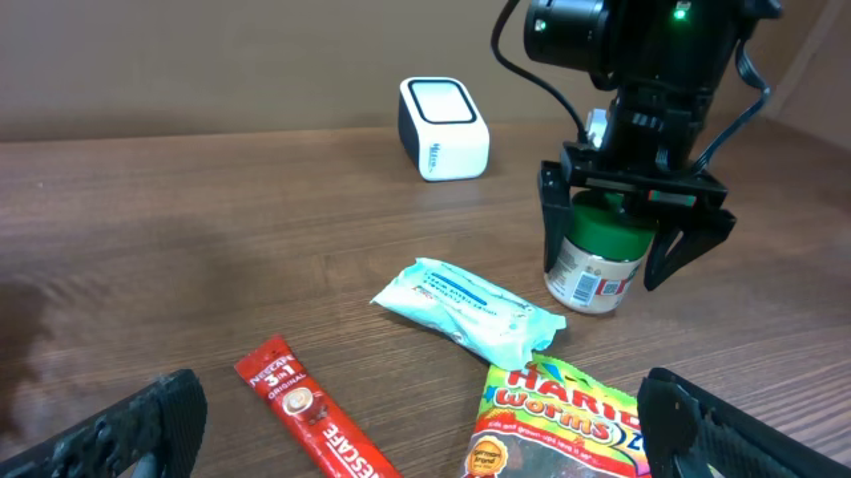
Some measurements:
What is the projected distance from the fingertips to the colourful candy bag seen at x=556, y=430 along the approach direction?
9.8 centimetres
Tell me how to nudge the arm so it's aiming right at the colourful candy bag seen at x=556, y=430.
7.3 centimetres to the right and 12.9 centimetres down
Tell me the horizontal and vertical moves to align the end effector with the red sachet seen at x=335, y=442.
5.0 centimetres to the left and 13.6 centimetres down
Left or right: which way must the jaws travel to line up with the light blue packet?
right
How far ahead, along the approach direction, is the red sachet from the gripper fingers?
9.5 centimetres
